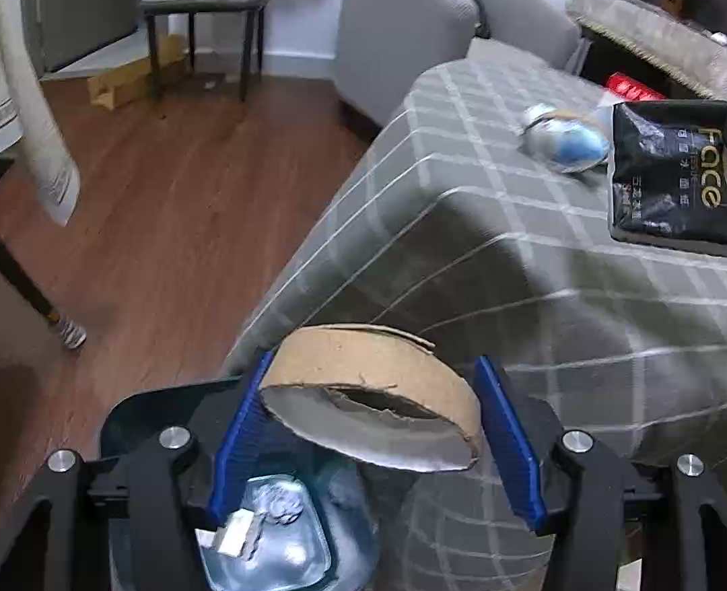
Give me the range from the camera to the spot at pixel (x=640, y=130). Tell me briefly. About 120mm.
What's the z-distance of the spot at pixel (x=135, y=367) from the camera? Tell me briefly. About 653mm from the camera.
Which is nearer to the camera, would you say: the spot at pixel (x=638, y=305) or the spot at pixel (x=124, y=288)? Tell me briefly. the spot at pixel (x=638, y=305)
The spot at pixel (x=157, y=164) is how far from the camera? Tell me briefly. I'd say 1038mm.
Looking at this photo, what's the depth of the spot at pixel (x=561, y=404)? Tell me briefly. I'd say 170mm.
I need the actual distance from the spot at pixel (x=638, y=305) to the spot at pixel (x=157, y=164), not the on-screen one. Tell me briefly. That's roughly 1194mm.
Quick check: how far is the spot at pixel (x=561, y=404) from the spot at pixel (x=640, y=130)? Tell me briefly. 122mm or so.
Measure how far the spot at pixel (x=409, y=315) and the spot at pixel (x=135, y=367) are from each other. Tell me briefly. About 589mm, straight-line.
